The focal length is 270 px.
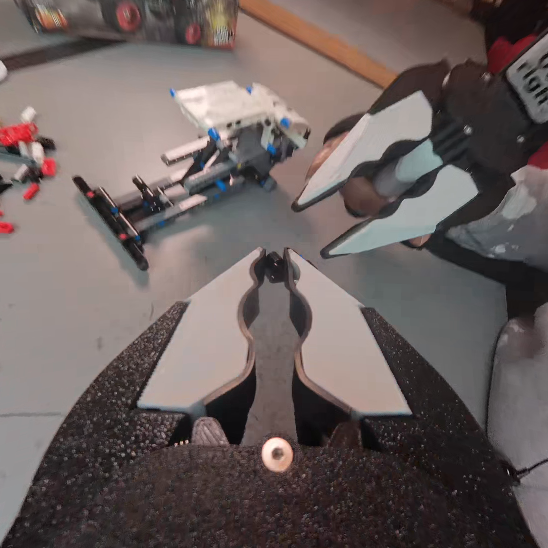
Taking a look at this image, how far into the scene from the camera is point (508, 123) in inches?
6.54

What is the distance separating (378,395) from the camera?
66mm

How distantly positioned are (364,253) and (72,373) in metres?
0.262

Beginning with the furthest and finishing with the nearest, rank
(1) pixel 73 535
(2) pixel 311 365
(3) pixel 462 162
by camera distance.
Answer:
1. (3) pixel 462 162
2. (2) pixel 311 365
3. (1) pixel 73 535

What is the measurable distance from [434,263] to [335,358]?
288 mm

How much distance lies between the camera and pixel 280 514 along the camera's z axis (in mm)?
43

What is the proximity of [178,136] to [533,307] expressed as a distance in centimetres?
44.8

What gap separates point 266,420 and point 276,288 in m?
0.103

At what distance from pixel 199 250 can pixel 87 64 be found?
29.2 cm

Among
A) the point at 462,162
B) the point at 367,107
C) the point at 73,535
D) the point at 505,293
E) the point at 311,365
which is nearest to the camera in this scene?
the point at 73,535

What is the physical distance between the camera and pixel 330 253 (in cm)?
13.7

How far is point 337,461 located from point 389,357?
0.035 metres

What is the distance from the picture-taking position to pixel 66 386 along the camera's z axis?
6.18 inches

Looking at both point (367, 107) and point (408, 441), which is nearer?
point (408, 441)

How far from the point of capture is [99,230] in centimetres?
21.6

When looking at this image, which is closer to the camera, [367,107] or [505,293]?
[505,293]

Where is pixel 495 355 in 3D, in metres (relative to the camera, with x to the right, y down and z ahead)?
(0.212, 0.079, 0.256)

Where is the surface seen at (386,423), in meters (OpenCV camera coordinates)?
(0.026, 0.034, 0.060)

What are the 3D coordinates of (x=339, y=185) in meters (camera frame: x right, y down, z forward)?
(0.033, -0.043, 0.134)

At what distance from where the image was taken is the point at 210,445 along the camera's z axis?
0.052 meters

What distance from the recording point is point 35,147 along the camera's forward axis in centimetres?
23.3

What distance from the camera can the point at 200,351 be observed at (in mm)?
78
